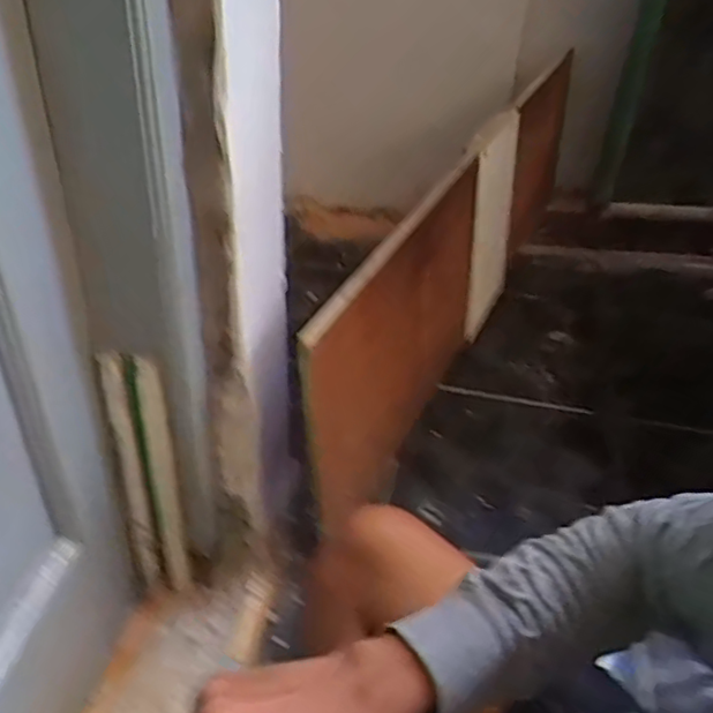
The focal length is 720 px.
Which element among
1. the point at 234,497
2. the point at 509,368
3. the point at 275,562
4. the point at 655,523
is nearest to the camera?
the point at 655,523

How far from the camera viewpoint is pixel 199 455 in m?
0.702

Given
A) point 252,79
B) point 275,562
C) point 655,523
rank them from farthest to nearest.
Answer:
point 275,562
point 252,79
point 655,523

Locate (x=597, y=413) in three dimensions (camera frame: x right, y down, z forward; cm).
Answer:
(35.4, 8.4, 105.9)

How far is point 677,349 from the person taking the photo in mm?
1057

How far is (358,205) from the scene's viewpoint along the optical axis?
4.932ft

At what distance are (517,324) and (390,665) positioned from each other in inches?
37.18

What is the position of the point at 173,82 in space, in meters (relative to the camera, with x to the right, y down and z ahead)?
(-0.126, -0.189, 0.497)

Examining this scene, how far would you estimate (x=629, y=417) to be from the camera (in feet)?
3.474

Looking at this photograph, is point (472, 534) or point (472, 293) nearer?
point (472, 534)

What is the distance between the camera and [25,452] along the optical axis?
1.767 feet

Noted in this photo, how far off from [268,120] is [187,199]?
173mm

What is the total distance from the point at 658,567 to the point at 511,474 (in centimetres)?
52.5

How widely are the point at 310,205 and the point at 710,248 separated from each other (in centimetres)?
80.9

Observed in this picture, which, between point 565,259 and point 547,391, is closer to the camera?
point 547,391

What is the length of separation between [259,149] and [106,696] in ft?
1.794

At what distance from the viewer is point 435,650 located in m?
0.396

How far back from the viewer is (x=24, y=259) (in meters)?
0.496

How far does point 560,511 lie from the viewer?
92.1 centimetres

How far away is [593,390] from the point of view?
1.077m

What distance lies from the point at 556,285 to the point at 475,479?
1.599 feet

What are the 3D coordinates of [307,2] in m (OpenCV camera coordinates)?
(-0.070, -0.506, 1.029)

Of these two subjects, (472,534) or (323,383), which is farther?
(472,534)
